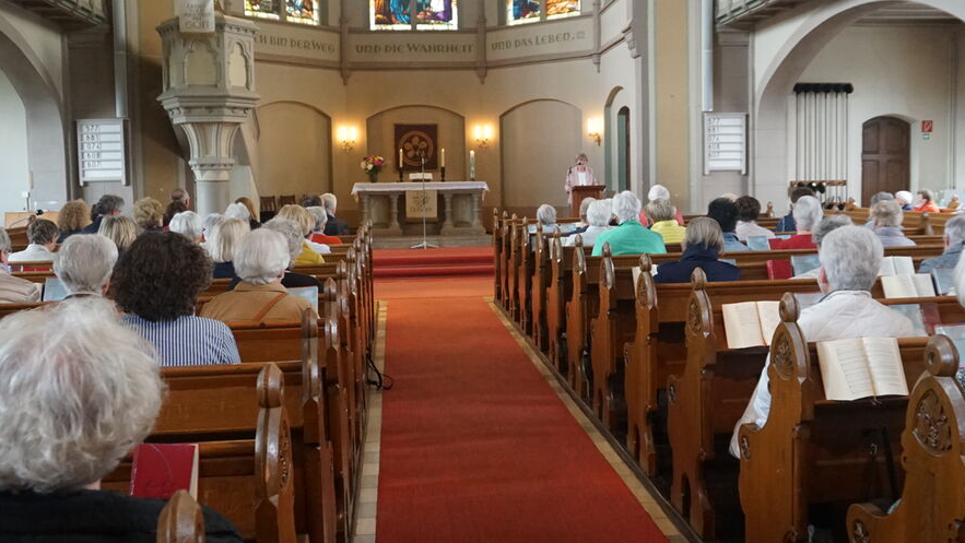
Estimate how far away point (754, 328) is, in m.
3.227
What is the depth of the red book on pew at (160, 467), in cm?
168.3
